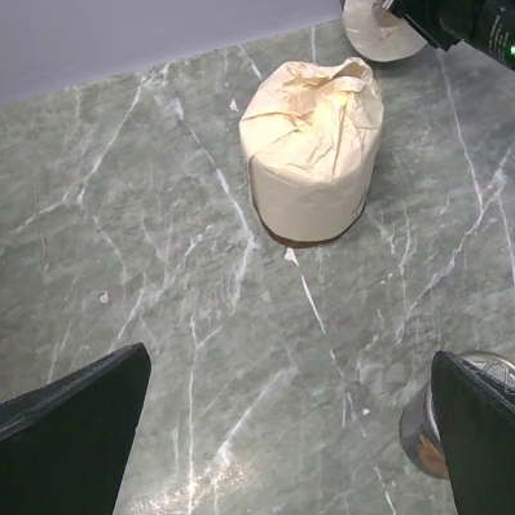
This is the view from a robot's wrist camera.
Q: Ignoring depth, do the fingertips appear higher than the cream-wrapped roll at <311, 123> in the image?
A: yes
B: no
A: B
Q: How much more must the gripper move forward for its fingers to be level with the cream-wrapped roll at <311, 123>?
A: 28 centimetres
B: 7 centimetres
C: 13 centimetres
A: A
